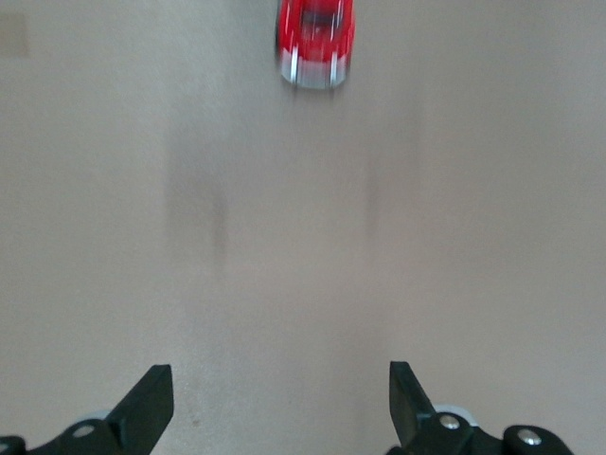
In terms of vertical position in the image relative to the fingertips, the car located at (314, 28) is further up.
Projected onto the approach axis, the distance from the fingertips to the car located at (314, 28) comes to 5 cm.
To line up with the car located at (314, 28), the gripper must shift right.
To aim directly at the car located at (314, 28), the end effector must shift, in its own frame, up.
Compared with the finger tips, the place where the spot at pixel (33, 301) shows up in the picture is higher.
